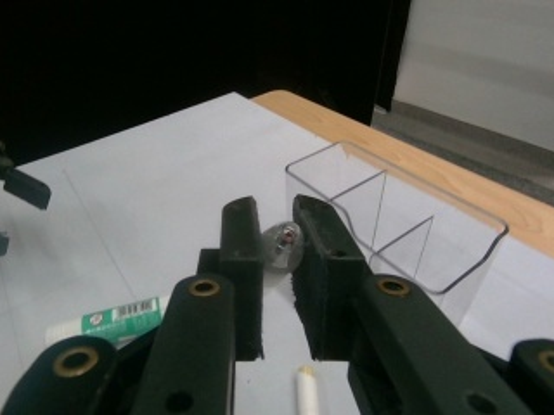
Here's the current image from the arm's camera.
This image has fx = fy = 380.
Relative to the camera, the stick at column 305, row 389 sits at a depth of 0.237 metres.
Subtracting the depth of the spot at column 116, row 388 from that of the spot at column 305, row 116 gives 0.540 metres.
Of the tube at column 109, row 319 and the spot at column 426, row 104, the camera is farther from the spot at column 426, row 104.
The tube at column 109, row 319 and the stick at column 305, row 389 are 0.144 metres apart.
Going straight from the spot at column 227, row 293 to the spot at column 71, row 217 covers 0.385 metres.
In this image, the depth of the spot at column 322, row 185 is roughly 0.297 metres.
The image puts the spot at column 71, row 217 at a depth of 0.389 metres.
